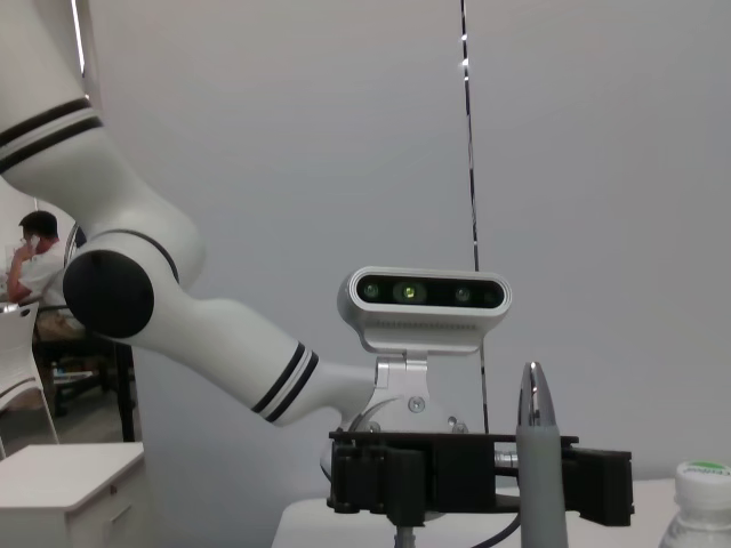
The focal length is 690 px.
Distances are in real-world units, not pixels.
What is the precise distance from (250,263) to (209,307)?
1.130 feet

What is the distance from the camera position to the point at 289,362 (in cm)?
45.4

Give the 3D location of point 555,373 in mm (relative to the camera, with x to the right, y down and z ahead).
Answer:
(212, 114, 808)

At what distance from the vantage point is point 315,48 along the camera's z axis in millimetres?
776

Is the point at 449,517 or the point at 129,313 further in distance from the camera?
the point at 449,517

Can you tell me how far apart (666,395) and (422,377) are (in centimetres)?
46.0

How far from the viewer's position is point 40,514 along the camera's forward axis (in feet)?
4.335

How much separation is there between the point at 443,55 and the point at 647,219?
29.3cm

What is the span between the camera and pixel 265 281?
0.795 meters

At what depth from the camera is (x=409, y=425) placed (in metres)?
0.444

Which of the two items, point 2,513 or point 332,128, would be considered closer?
point 332,128

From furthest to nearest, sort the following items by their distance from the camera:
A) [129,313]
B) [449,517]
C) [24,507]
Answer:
[24,507]
[449,517]
[129,313]

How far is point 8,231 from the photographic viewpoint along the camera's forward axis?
4501mm

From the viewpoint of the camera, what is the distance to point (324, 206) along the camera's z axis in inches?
31.17

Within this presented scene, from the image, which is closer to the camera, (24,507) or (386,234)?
(386,234)

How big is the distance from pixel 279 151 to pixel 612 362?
0.453 m

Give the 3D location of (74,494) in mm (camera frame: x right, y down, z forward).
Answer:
(-582, 429, 1365)

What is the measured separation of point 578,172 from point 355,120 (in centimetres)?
25.8

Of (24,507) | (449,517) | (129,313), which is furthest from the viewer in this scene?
(24,507)

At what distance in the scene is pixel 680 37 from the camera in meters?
0.754

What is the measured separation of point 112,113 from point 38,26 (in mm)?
350

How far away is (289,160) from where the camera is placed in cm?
78.8

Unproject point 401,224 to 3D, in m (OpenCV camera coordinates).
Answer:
(0.033, -0.059, 0.795)
